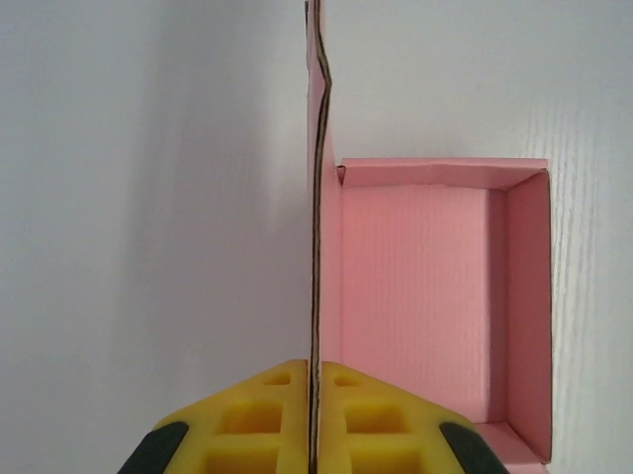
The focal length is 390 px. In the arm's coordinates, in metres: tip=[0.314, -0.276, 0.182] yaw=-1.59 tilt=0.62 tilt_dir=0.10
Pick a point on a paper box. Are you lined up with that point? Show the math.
Paper box: at (431, 276)
Spot straight below the gripper: (340, 333)
Error right in the picture: about 0.054 m
Error up in the picture: about 0.033 m
Picture right, in the arm's axes = (cos(yaw), sin(yaw)) = (cos(-1.59), sin(-1.59)) = (-0.019, -1.000)
Picture up, in the arm's axes = (-sin(yaw), cos(yaw)) = (1.000, -0.019)
Move = error right * picture right + error up * picture up = 0.054 * (-0.019, -1.000) + 0.033 * (1.000, -0.019) = (0.032, -0.055) m
Goal = tip + move = (0.314, -0.276) + (0.032, -0.055) = (0.346, -0.331) m
Length of the move = sqrt(0.032^2 + (-0.055)^2) = 0.064 m
Lined up (within 0.02 m)? 0.064 >= 0.02, so no
